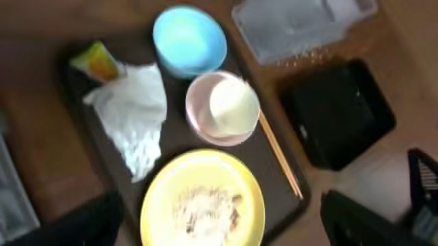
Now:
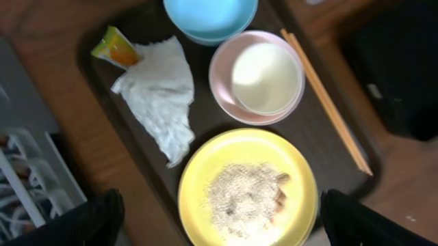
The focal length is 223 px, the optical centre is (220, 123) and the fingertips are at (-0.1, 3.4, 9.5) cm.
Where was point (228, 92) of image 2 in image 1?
[197, 117]
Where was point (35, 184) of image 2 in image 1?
out of view
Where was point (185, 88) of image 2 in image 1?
[160, 108]
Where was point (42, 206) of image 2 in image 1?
out of view
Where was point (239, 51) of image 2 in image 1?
[213, 84]
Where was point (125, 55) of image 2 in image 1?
[106, 70]
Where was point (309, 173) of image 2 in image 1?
[259, 194]
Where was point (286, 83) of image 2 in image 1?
[246, 114]
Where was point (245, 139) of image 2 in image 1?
[208, 160]
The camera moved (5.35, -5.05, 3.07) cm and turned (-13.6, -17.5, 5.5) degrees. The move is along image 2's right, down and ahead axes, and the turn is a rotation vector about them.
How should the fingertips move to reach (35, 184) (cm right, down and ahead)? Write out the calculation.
Match in image 1: out of view, so can't triangulate
Depth ≈ 22.5 cm
Right of the camera ≈ -19.0 cm
Down from the camera ≈ 6.2 cm
Offset = (right, down, depth) - fingertips = (-19.0, 6.2, 22.5) - (-0.1, 3.4, 9.5) = (-18.9, 2.8, 13.0) cm
Would closing now pinch that exact spot? no
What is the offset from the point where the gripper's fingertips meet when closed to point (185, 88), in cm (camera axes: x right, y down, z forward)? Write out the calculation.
Match in image 1: (160, 108)
Lens distortion: small
Without the rotation = (160, 108) rotated by (13.6, 17.5, -5.5) degrees = (225, 57)
Parallax in x = 225 - 185 = 40 px
Pixels from centre = 225 - 220 = 5 px
Depth = (focal length · move right - pixels from centre · move ahead) / parallax = (223 · 5.35 - 5 · 3.07) / 40 = (1193.05 - 15.35) / 40 = 1177.7 / 40 = 29.4 cm
Right of the camera = (x - centre x) · depth / focal length = (185 - 220) · 29.4 / 223 = -4.6 cm
Down from the camera = (y - centre y) · depth / focal length = (88 - 123) · 29.4 / 223 = -4.6 cm
Offset = (right, down, depth) - fingertips = (-4.6, -4.6, 29.4) - (-0.1, 3.4, 9.5) = (-4.5, -8.0, 19.9) cm
Would closing now pinch that exact spot? no
